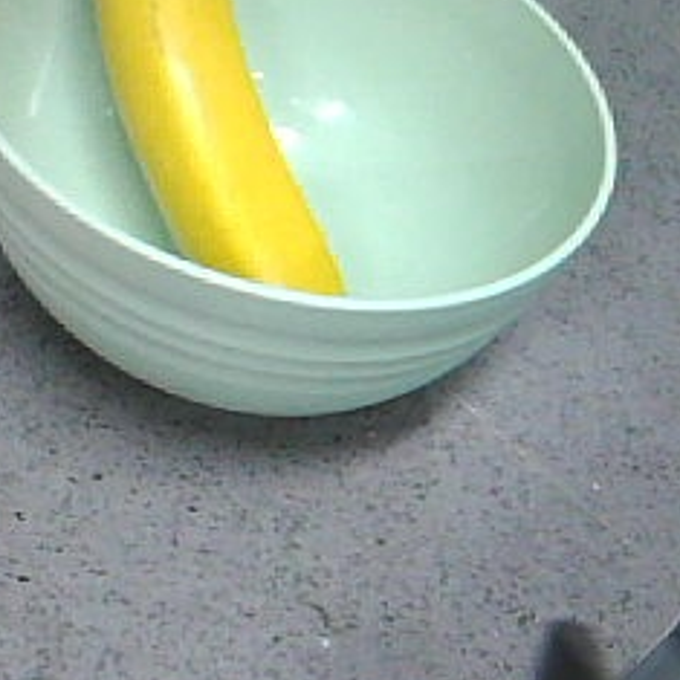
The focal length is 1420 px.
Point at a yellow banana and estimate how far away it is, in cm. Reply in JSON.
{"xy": [232, 201], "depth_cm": 43.5}
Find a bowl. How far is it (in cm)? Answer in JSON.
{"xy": [444, 128], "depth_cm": 48.6}
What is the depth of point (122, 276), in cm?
36.2
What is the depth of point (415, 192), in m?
0.49
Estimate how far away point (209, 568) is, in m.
0.41
